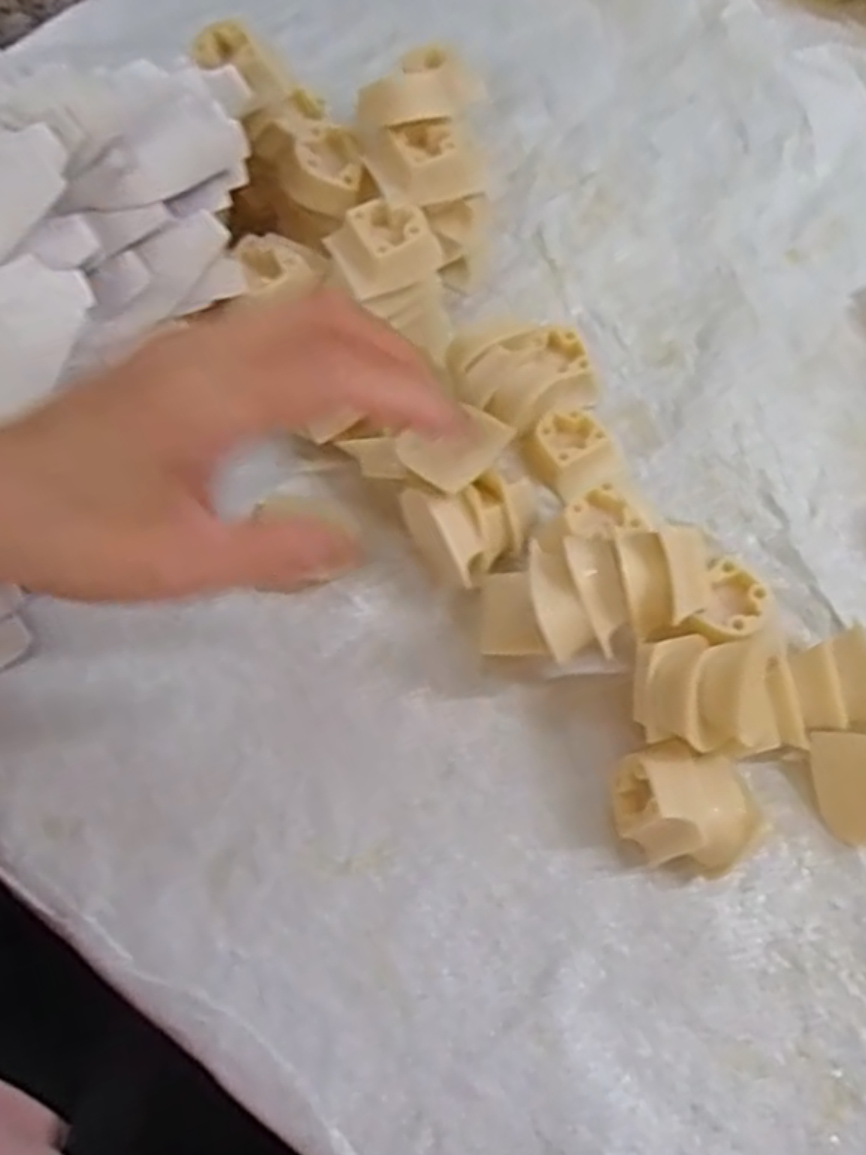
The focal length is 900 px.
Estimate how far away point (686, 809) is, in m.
0.334
